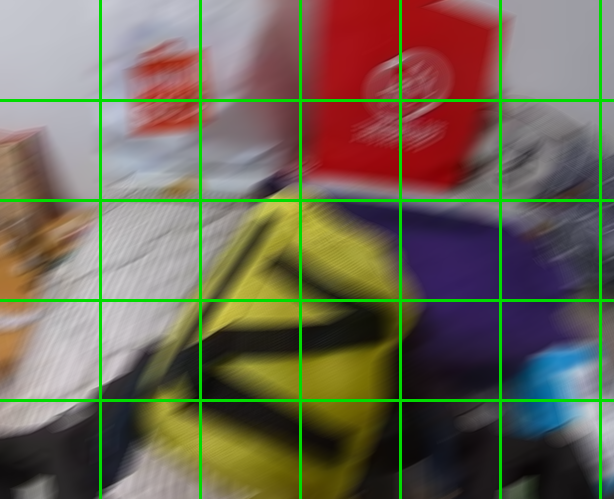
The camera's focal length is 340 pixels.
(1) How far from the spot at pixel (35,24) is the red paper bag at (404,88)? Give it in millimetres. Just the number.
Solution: 613
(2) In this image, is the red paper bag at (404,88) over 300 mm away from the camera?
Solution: Yep
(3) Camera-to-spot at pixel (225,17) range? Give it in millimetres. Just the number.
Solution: 292
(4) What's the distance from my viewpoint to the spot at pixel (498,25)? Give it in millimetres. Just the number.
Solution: 306
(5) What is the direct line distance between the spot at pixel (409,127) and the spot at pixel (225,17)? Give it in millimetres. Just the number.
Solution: 261
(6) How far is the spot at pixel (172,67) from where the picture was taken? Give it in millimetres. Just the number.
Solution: 314
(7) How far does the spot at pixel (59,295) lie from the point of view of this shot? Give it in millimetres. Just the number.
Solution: 298
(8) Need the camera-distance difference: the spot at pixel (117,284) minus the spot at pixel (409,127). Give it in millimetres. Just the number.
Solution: -94
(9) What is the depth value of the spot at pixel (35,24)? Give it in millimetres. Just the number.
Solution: 354
